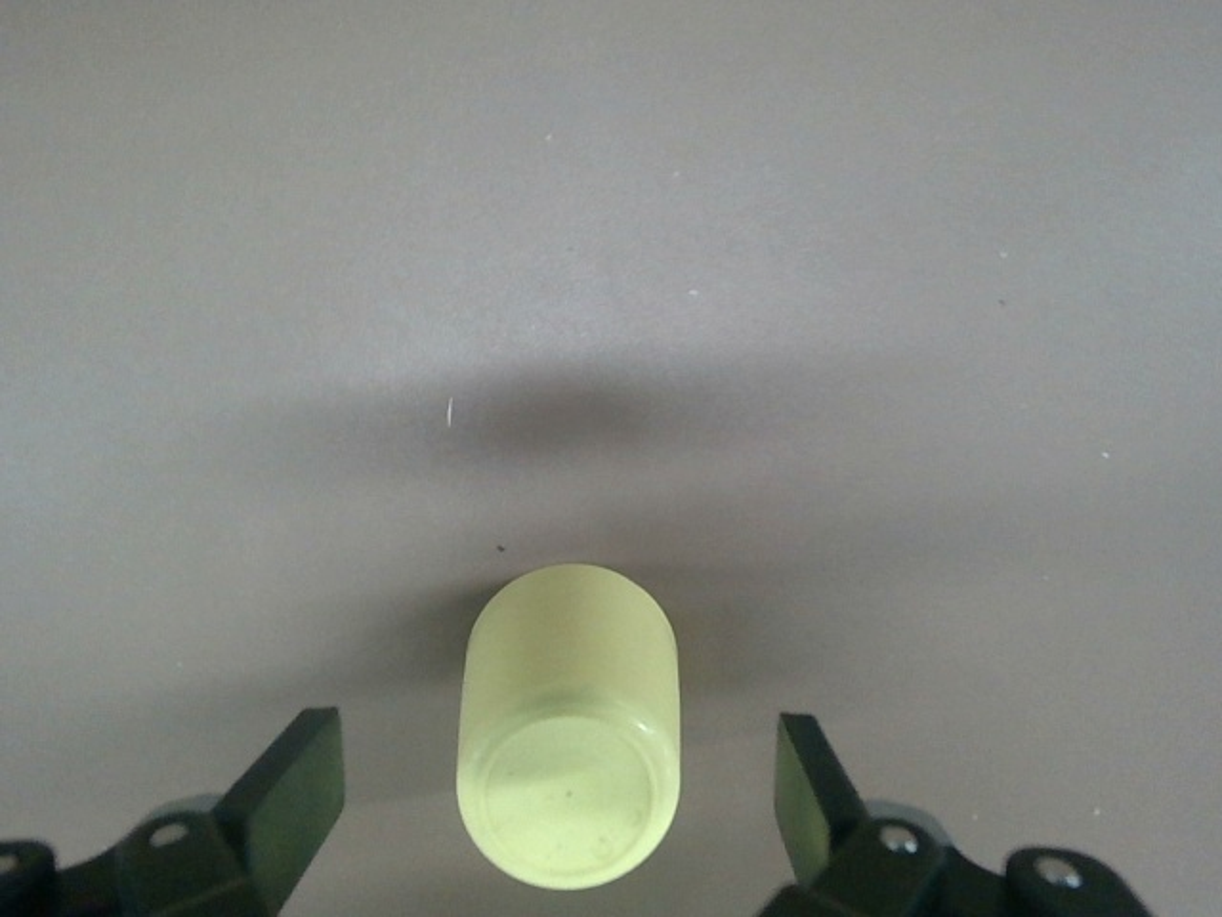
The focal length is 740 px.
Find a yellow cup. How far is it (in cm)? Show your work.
Location: (569, 679)
Endpoints: (461, 725), (678, 725)
Span in pixels = 678 - 461 = 217 px
True span ~ 5.8 cm
Distance = focal length * true span / span in pixels = 740 * 5.8 / 217 = 19.8 cm
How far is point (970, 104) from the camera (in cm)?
25.1
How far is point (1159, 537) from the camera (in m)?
0.273
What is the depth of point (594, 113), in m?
0.245
